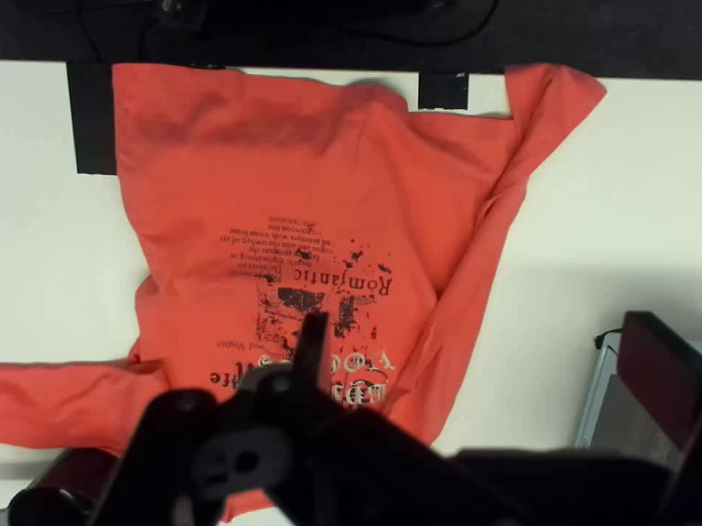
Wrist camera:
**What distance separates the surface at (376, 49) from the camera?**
119.3 centimetres or so.

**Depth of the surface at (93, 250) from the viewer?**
It's roughly 58.2 centimetres from the lens.

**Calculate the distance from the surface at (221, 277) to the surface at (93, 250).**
Best guess: 14.2 centimetres.

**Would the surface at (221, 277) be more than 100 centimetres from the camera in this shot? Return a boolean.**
False

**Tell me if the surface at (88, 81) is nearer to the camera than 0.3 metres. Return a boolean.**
False

